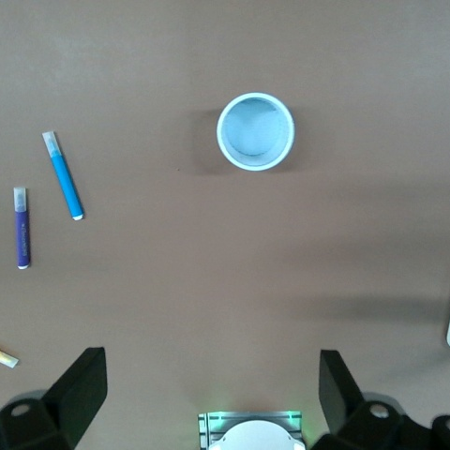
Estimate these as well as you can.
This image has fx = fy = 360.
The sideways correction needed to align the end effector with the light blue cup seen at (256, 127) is 3.6 cm to the right.
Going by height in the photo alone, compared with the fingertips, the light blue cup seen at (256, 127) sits higher.
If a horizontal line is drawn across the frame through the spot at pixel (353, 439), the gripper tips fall above it.
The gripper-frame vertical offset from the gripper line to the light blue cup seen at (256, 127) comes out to 15.9 cm up.
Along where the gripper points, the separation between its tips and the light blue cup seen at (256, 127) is 37.1 cm.
